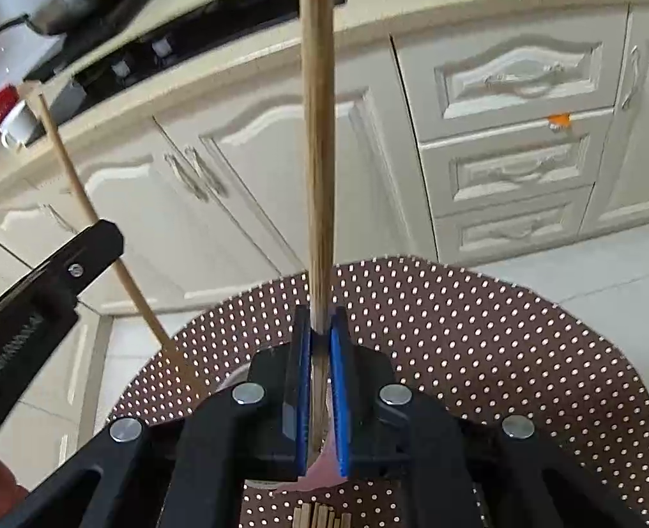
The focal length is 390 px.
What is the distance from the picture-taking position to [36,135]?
0.684 meters

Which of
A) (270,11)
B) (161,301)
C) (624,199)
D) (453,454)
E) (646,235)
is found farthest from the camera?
(161,301)

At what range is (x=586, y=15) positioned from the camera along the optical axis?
1.309ft

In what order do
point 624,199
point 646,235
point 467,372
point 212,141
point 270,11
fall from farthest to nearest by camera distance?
point 646,235 > point 624,199 > point 212,141 > point 270,11 > point 467,372

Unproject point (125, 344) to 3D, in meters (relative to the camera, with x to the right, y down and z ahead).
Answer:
(-0.745, 0.319, 1.336)

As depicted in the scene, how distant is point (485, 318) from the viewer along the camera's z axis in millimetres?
306

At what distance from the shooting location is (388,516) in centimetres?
25.2

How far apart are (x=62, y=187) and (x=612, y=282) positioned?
1408mm

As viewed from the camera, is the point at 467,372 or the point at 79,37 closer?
the point at 467,372

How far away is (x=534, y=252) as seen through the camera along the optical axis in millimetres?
991

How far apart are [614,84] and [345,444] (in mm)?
741

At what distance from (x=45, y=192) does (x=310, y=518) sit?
0.857m

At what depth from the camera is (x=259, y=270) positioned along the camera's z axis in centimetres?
102.6

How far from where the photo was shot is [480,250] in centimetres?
96.1

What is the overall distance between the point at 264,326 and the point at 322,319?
10.56 inches

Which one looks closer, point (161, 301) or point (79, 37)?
point (79, 37)

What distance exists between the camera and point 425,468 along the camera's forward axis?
6.1 centimetres

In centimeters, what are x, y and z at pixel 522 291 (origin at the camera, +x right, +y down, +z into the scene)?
(16.7, 2.6, 30.4)

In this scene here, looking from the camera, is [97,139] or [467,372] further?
[97,139]

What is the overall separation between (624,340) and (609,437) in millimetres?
831

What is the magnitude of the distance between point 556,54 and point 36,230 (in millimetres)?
1231

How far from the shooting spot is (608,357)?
0.817 ft

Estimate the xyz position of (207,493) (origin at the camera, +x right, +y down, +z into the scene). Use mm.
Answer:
(-18, 37, 53)
